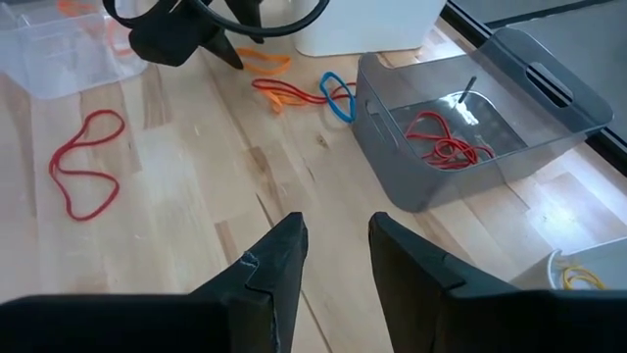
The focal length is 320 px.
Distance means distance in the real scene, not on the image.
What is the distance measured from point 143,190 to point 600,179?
1.498ft

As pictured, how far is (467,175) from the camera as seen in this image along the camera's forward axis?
0.796ft

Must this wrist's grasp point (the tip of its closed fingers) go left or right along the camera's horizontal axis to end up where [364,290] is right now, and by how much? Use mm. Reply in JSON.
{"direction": "right", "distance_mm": 31}

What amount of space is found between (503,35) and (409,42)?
0.115 m

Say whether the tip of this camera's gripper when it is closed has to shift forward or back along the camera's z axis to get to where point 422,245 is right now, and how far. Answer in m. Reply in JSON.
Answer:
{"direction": "back", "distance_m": 0.029}

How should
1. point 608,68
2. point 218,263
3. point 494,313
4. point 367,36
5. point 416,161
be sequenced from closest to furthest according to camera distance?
point 494,313, point 416,161, point 218,263, point 367,36, point 608,68

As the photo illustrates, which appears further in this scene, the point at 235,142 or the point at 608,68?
the point at 608,68

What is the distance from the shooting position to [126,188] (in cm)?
28.5

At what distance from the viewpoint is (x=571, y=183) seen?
0.326 m

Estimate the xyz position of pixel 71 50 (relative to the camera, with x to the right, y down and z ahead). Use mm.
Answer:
(-236, -120, 308)

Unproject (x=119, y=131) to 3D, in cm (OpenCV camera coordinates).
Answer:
(-19.5, -4.2, 31.9)

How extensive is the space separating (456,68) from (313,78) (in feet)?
0.525

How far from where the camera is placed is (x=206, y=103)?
13.70 inches

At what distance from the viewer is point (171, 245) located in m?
0.261

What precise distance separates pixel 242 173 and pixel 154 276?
0.113 metres

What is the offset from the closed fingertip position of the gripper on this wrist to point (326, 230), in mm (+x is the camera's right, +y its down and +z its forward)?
(2, 31, 169)

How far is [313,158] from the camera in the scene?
0.319 m

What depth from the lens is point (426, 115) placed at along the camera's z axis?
35.8 centimetres

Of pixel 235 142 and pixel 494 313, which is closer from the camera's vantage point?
pixel 494 313

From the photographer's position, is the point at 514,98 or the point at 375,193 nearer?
the point at 375,193

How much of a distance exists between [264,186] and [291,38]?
0.746 feet

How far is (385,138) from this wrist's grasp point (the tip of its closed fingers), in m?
0.174

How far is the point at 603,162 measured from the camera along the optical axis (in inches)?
13.61

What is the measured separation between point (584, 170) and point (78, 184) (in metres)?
0.504

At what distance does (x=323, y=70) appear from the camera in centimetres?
39.2

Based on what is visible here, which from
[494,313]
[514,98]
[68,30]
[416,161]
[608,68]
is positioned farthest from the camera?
[608,68]

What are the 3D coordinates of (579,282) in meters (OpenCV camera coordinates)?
(0.220, 0.090, 0.260)
